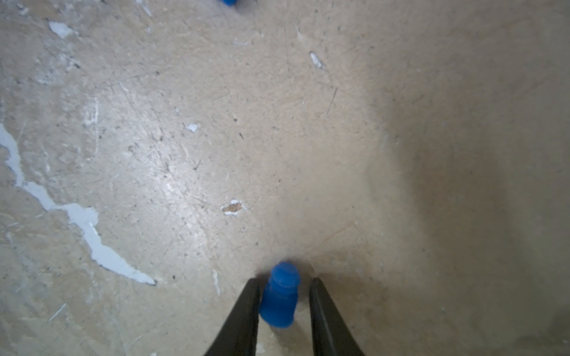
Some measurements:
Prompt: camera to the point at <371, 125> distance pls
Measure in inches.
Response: 3.5

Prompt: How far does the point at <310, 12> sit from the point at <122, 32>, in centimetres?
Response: 7.9

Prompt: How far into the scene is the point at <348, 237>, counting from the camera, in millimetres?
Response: 94

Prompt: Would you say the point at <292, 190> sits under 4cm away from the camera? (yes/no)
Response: no

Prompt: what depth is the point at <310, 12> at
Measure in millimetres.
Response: 83

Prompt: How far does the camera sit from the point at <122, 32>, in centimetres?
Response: 8.4

